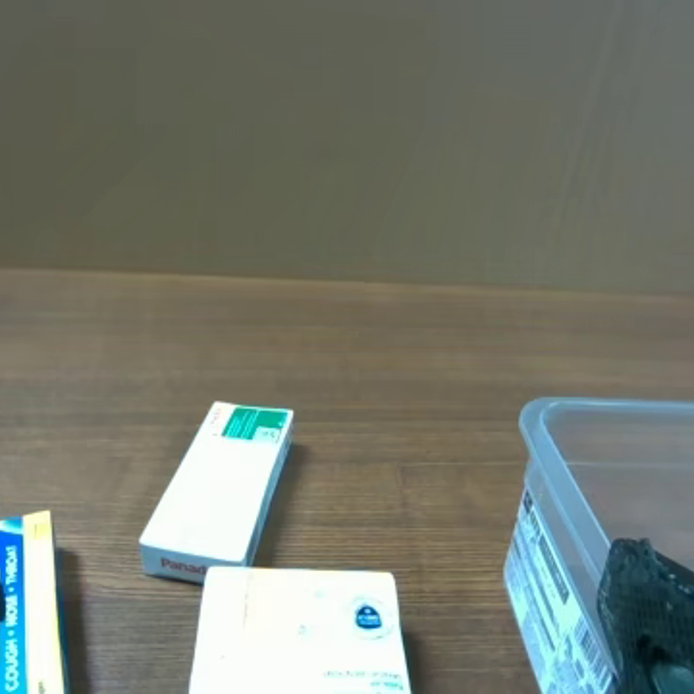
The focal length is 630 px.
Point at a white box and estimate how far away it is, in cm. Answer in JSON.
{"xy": [207, 523], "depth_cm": 30.0}
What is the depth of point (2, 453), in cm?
37.3
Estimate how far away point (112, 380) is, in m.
0.448
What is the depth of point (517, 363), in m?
0.504
